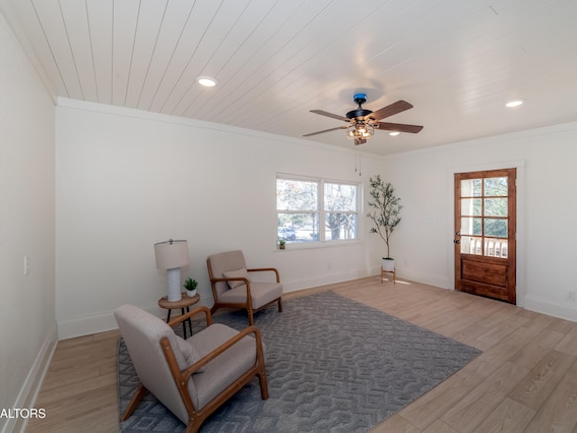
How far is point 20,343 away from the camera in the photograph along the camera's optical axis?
1.76 metres

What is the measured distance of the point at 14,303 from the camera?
1676 mm

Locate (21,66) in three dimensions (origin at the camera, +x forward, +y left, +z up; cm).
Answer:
(184, 191, 107)

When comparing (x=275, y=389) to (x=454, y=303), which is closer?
(x=275, y=389)

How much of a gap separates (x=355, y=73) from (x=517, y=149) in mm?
3452

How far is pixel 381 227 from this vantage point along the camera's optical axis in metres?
5.94

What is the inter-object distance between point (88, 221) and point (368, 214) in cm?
486

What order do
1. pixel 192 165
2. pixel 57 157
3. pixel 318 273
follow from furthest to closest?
pixel 318 273, pixel 192 165, pixel 57 157

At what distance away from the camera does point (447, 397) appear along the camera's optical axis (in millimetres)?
2122

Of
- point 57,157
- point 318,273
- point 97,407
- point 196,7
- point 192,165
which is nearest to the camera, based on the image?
point 196,7

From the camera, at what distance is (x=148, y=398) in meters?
2.04

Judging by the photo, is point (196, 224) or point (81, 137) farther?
point (196, 224)

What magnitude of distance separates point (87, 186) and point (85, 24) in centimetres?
183

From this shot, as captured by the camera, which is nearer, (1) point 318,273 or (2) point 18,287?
(2) point 18,287

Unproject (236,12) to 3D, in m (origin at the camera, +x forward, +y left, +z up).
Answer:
(1.64, 0.33, 1.27)

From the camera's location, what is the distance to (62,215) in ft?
9.42

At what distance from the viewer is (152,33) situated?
5.97ft

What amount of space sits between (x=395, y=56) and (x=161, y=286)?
3589mm

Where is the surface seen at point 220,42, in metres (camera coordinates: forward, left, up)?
(1.92, 0.50, 1.27)

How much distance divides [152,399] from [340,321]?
225cm

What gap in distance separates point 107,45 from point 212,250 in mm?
2597

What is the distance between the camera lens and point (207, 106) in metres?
3.15

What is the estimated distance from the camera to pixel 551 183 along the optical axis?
12.8 feet
